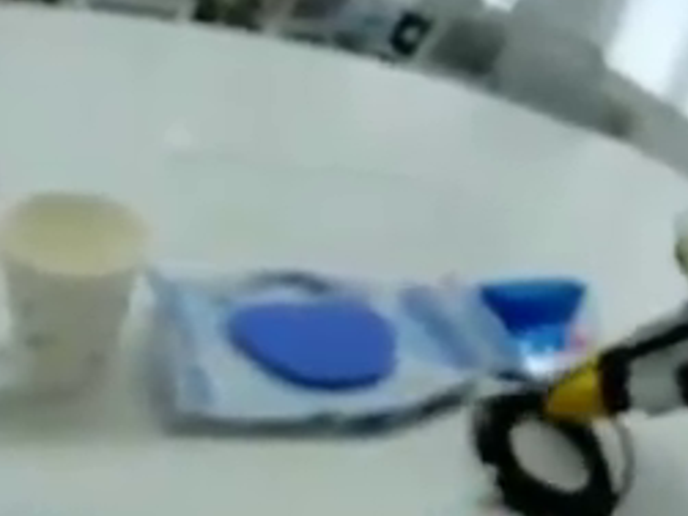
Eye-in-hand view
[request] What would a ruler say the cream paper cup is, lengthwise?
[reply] The maximum extent of the cream paper cup is roughly 3.7in.
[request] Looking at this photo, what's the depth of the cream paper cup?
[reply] Seen from the camera, the cream paper cup lies at a depth of 9.7in.
